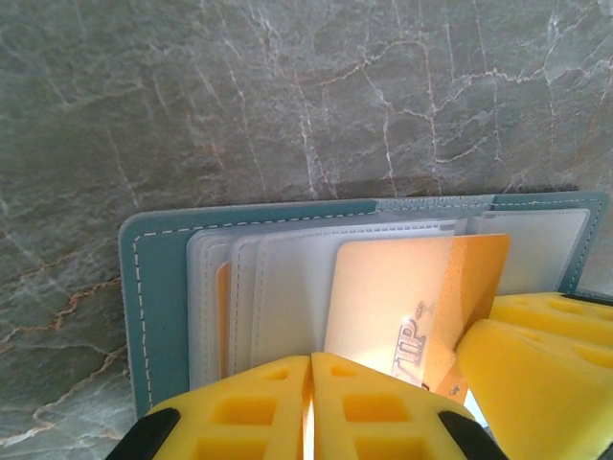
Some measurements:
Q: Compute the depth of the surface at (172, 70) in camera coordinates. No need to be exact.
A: 0.07 meters.
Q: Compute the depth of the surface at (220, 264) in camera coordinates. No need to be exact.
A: 0.08 meters.
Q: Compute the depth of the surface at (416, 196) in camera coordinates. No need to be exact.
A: 0.10 meters.
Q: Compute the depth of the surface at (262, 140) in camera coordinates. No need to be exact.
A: 0.08 meters.
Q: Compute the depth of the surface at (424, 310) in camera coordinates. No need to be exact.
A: 0.10 meters.
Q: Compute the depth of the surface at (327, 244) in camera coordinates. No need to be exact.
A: 0.08 meters.
